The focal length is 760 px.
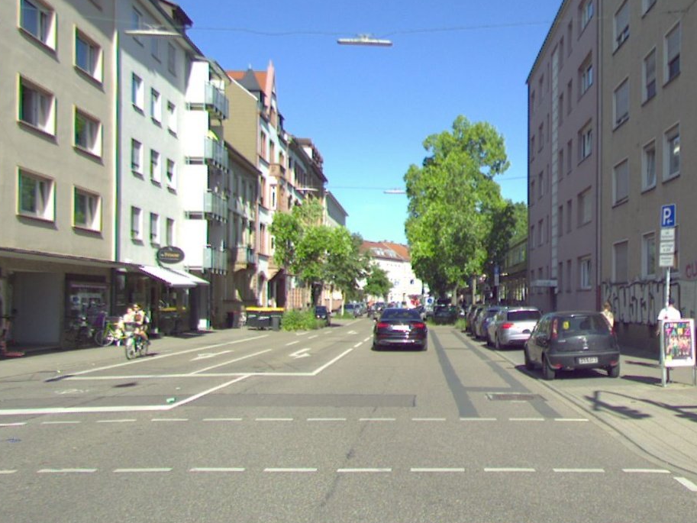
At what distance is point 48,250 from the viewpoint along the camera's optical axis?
2701cm

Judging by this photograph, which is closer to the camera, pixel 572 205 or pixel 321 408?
pixel 321 408

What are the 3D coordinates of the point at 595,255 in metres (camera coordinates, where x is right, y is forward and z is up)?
(9.69, 28.78, 0.27)

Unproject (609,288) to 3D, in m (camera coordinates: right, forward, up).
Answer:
(9.67, 27.11, -0.94)

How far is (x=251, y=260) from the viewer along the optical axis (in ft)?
172

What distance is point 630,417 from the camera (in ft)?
33.8

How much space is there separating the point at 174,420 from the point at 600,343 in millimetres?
8809

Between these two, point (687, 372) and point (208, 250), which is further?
point (208, 250)

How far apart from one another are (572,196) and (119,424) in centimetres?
2732

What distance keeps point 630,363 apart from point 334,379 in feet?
25.7

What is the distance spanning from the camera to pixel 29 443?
9297mm

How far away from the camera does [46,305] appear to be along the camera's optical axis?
27620mm

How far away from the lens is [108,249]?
3179 centimetres

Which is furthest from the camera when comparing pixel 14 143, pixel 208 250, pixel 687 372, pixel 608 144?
pixel 208 250

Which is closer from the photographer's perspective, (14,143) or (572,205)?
(14,143)

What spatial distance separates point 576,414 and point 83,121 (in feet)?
80.2

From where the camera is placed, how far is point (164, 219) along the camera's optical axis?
126 ft

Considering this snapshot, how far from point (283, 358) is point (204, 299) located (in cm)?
2338

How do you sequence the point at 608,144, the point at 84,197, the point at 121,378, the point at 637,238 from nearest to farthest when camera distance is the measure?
the point at 121,378, the point at 637,238, the point at 608,144, the point at 84,197

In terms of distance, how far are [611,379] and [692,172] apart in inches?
260

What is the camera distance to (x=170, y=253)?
37.0m

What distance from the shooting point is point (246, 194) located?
55825 mm

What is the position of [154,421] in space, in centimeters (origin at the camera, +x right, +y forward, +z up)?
(-249, 1059, -206)
